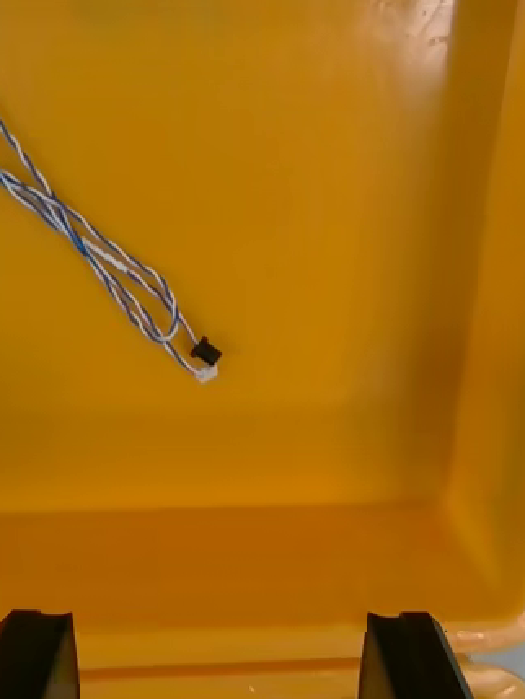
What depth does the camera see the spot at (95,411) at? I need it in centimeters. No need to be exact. About 26 centimeters.
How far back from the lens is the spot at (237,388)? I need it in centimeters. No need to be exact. About 27 centimeters.
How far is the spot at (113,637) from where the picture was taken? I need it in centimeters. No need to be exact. About 23 centimeters.
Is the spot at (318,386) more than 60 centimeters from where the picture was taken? No.
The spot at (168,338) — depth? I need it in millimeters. About 247 millimeters.
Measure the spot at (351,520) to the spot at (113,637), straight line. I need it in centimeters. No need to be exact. About 11 centimeters.
